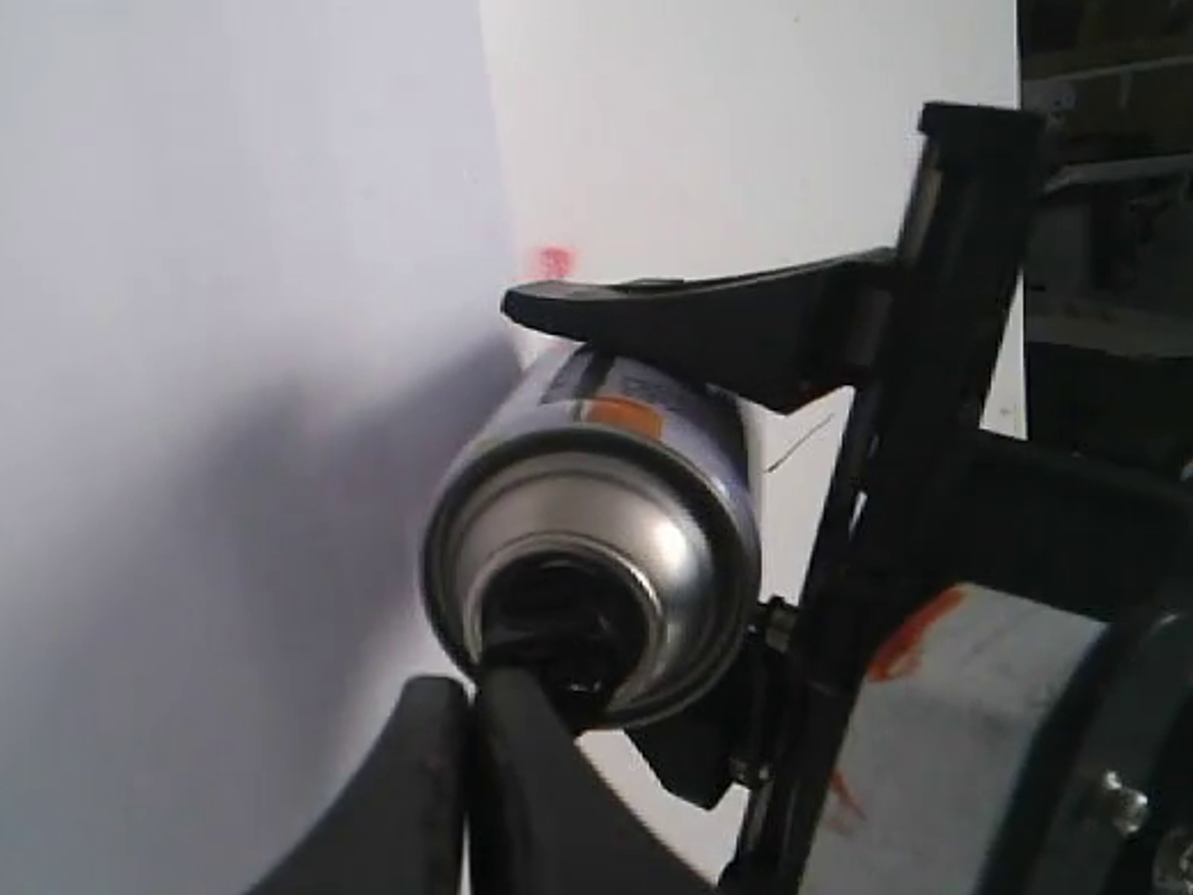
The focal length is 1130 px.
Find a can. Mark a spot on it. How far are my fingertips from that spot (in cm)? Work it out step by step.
Where the fingertips would meet: pixel (475, 801), depth ~ 12.0 cm
Can: pixel (593, 528), depth ~ 18.9 cm
Forward = object depth - fingertip depth = 18.9 - 12.0 = 6.9 cm
Right of the fingertips ~ 2.1 cm
Down from the fingertips ~ -2.7 cm
Total distance = sqrt(forward**2 + right**2 + down**2) = sqrt(6.9**2 + 2.1**2 + (-2.7)**2) = 7.7 cm
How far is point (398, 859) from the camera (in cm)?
7.9
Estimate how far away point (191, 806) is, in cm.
26.3
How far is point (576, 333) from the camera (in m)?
0.238
